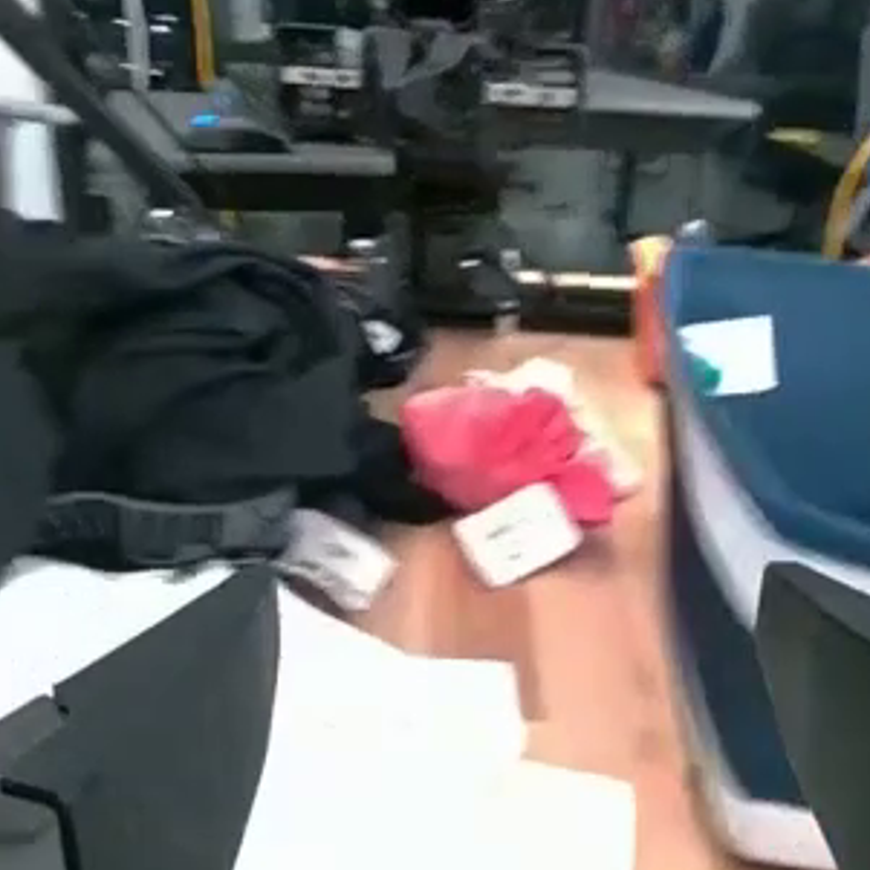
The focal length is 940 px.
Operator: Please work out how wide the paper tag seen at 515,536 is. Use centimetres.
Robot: ~3.6 cm
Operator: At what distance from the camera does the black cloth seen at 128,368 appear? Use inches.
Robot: ~12.7 in
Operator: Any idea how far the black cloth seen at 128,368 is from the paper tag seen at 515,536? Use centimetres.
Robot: ~19.2 cm
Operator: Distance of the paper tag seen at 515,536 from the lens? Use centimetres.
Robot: ~43.2 cm
